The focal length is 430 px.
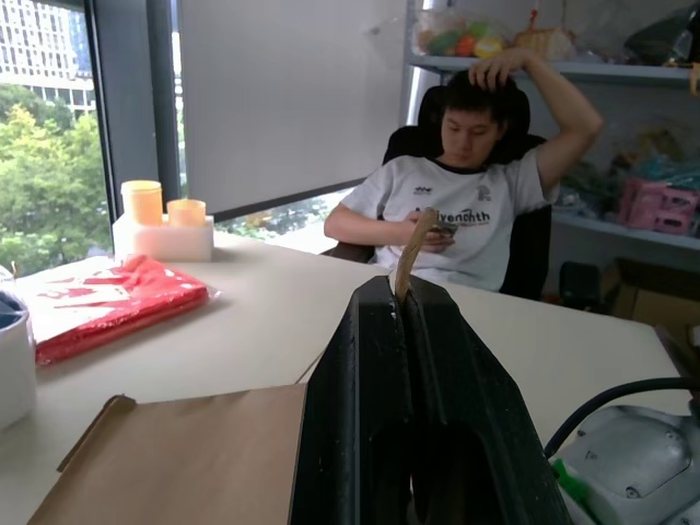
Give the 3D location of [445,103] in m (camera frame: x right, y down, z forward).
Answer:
(0.227, -0.386, 1.021)

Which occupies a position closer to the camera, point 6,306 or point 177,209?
point 6,306

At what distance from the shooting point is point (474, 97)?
3.091 feet

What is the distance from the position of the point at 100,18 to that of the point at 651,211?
1.490 m

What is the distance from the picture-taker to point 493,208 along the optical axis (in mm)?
1057

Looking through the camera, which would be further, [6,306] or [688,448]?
[6,306]

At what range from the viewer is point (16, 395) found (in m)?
0.334

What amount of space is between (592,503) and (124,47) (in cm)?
111.0

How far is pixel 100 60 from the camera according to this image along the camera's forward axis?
94.4cm

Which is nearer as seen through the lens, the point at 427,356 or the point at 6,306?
the point at 427,356

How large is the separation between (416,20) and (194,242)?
1.119m

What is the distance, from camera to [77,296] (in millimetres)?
498

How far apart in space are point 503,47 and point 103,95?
1145 mm

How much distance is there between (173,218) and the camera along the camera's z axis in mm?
689

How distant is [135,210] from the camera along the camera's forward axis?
26.22 inches

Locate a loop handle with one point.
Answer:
(415,249)

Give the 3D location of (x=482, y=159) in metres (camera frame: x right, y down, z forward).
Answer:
(0.322, -0.258, 1.045)

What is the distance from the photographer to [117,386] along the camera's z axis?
1.325ft
